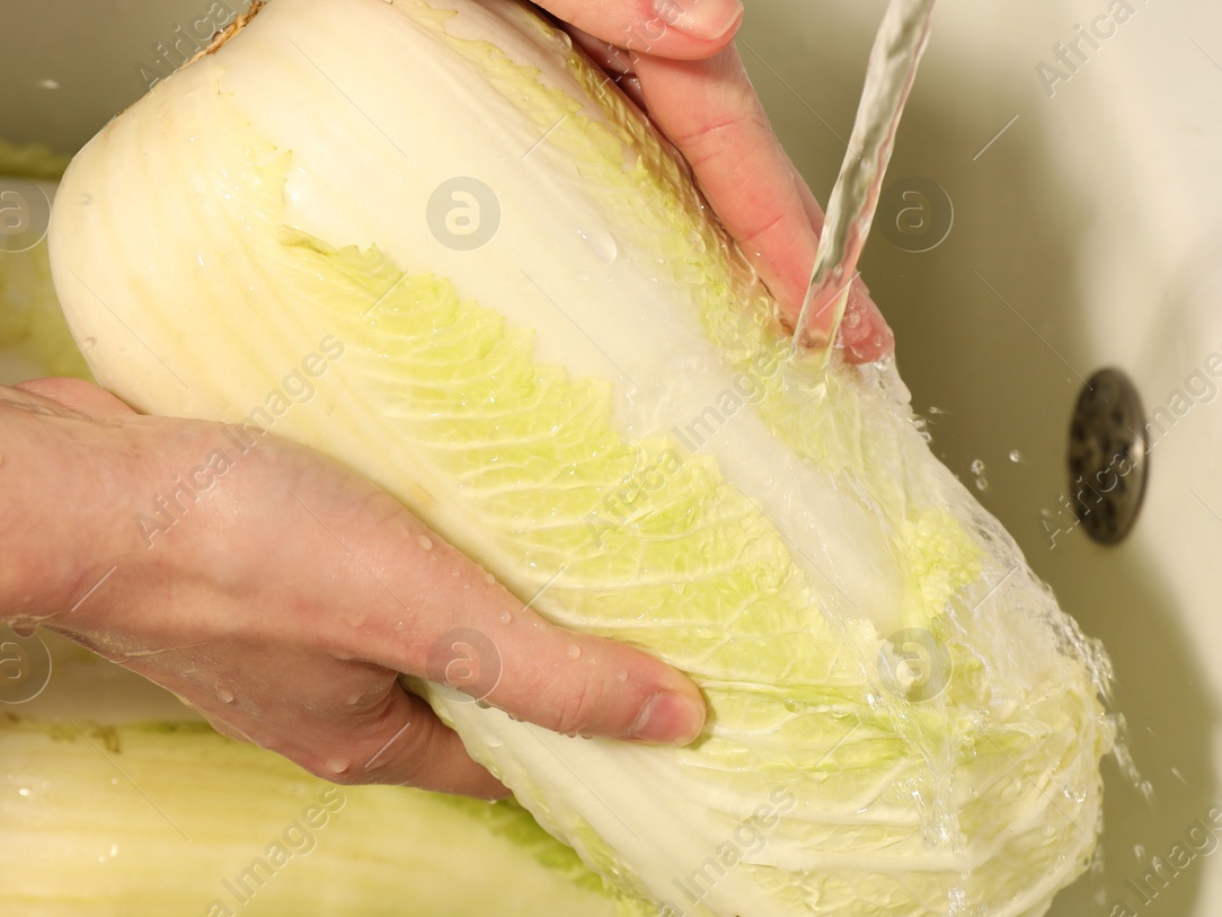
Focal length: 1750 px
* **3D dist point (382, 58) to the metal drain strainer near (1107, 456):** 24.8 cm.
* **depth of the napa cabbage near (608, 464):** 36.2 cm.
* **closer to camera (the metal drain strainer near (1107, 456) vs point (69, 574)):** Point (69, 574).
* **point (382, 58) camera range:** 36.6 cm.
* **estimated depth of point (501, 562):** 36.9 cm.
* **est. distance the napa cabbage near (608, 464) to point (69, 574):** 10.8 cm.
